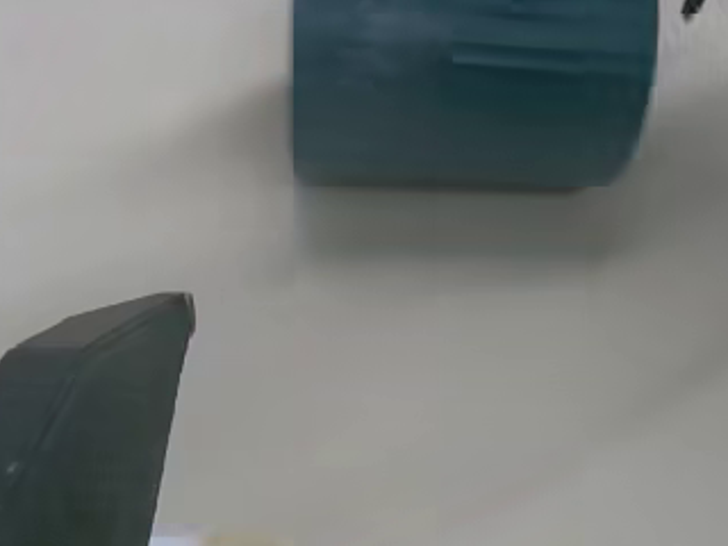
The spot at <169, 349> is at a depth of 9.6 cm.
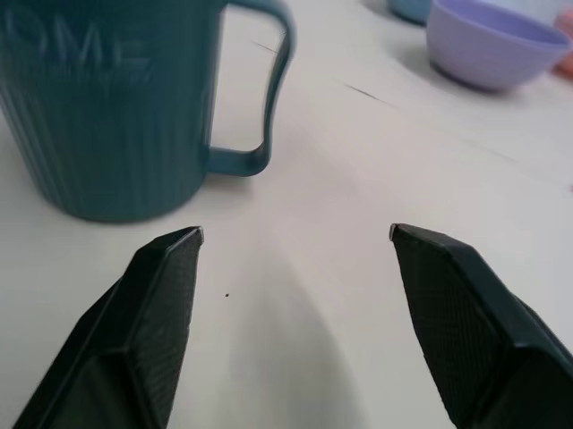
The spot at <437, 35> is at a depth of 32.0 cm.
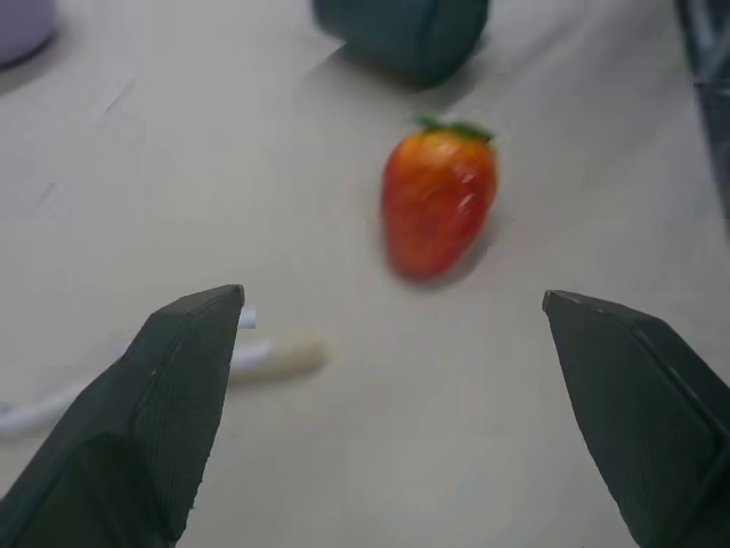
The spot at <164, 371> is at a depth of 6.4 cm.
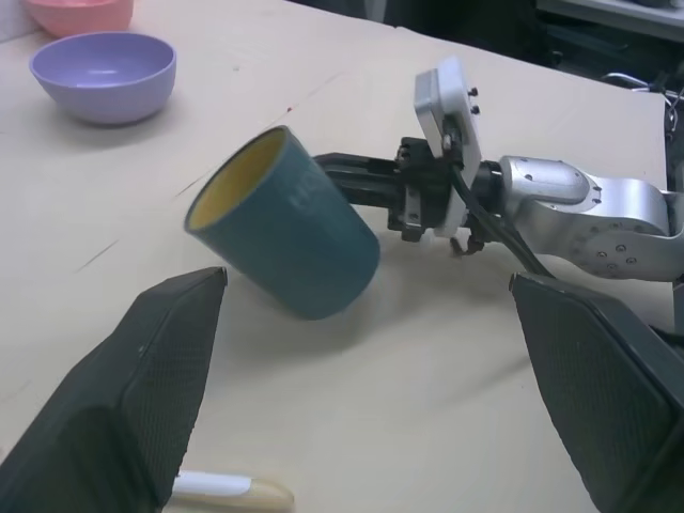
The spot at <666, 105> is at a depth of 58.5 cm.
